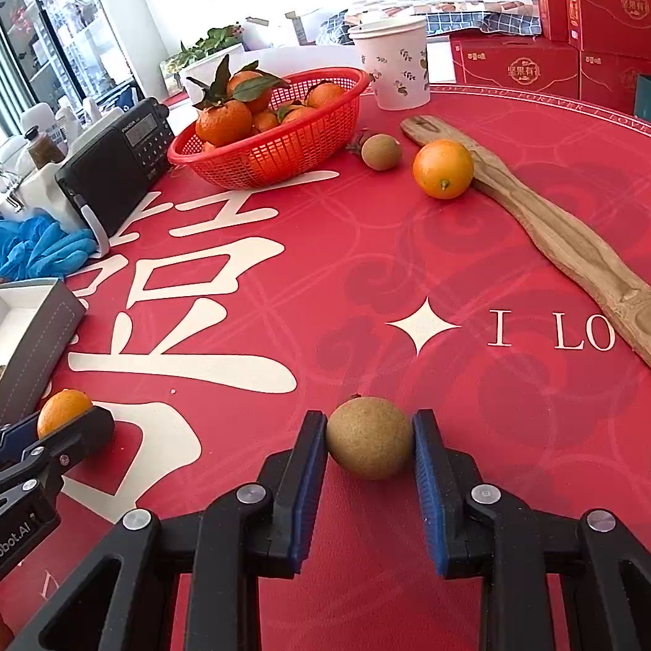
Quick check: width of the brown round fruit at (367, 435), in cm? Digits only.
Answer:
2.6
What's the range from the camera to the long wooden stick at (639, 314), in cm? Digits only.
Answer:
12.7
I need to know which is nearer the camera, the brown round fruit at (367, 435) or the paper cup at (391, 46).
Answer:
brown round fruit
